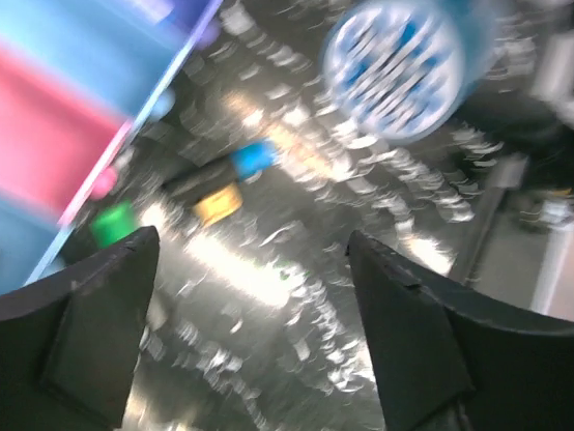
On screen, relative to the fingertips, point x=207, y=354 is lower.
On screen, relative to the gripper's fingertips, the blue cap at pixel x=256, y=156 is higher.
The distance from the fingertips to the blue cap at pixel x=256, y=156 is 23.0 centimetres.
